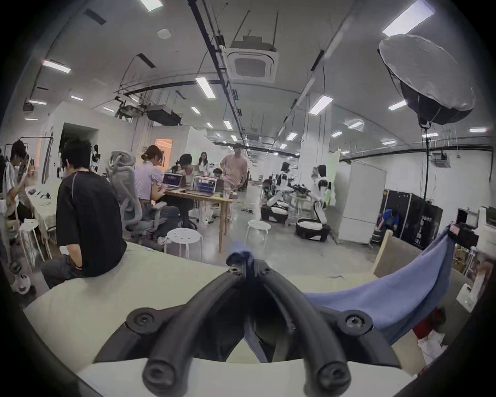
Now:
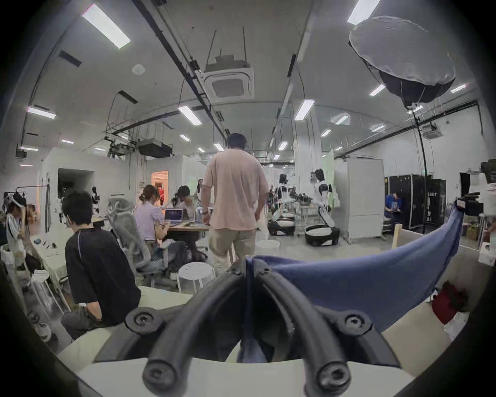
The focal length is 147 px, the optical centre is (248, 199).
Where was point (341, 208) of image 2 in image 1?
[336, 208]
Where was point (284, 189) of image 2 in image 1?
[284, 177]
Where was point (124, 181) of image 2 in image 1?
[127, 143]
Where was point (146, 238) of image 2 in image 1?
[141, 197]
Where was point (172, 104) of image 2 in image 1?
[190, 74]
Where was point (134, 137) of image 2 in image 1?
[145, 101]
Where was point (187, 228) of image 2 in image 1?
[182, 194]
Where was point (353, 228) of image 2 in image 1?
[343, 229]
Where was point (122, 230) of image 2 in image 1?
[119, 185]
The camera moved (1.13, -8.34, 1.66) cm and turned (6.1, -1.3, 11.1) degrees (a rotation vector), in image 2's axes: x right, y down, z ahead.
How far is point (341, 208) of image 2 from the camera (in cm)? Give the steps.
Match in image 1: (336, 208)
Lens distortion: too large to triangulate
Depth by eye ≈ 295.8 cm
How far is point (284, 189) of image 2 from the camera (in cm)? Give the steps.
Match in image 1: (284, 177)
Lens distortion: small
Without the rotation = (284, 177) rotated by (-6.1, 1.3, -11.1) degrees = (284, 186)
Parallax in y = 186 - 189 = -3 px, too small to triangulate
Depth by eye ≈ 347.6 cm
